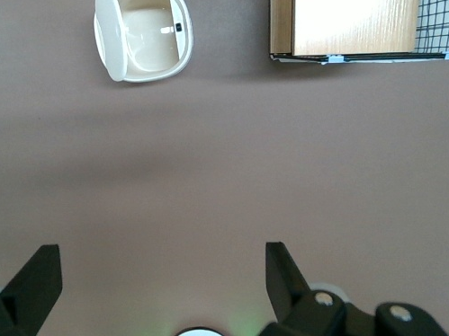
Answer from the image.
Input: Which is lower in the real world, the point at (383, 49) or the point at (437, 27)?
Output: point at (383, 49)
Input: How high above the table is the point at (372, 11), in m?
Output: 0.165
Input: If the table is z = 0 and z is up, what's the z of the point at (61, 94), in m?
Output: 0.000
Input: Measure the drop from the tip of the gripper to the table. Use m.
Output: 0.477
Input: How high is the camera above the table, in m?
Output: 0.619
